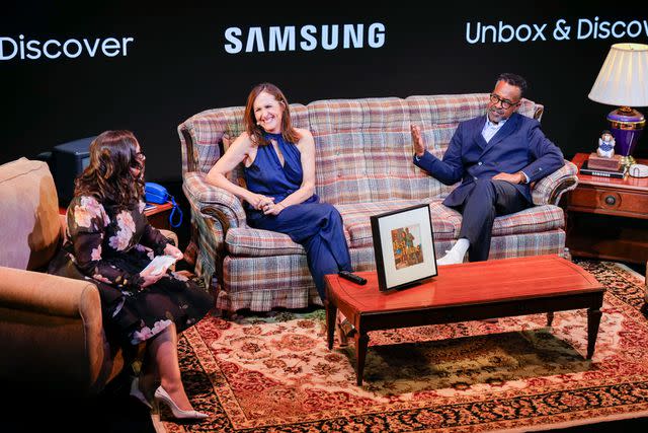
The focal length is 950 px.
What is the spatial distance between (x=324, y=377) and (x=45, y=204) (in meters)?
1.54

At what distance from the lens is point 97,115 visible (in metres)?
5.99

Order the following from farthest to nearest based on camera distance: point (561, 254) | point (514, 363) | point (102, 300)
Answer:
point (561, 254)
point (514, 363)
point (102, 300)

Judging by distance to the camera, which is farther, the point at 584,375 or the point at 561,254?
the point at 561,254

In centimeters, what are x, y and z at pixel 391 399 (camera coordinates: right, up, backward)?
(31, -83, -435)

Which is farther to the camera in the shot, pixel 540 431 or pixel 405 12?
pixel 405 12

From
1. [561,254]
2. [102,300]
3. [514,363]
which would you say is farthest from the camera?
[561,254]

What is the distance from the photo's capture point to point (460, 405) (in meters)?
4.30

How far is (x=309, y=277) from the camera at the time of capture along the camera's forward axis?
530 cm

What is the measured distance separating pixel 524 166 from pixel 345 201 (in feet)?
3.70

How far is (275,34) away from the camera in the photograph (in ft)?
20.4

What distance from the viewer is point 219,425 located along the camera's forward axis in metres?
4.09

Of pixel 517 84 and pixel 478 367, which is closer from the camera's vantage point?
pixel 478 367

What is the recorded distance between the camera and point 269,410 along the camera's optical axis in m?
4.24

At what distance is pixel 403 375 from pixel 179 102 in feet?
8.32

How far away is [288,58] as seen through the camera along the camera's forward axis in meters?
6.30

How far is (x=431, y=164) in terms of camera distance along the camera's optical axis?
19.5 feet

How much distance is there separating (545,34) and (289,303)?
2.93 metres

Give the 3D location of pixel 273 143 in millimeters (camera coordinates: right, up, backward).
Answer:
(-287, 418, -5465)

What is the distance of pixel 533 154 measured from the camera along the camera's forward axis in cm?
591

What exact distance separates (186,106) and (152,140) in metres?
0.31

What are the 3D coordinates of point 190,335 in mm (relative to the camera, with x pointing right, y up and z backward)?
(-706, -628, -5055)

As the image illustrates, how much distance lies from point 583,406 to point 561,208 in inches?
70.8
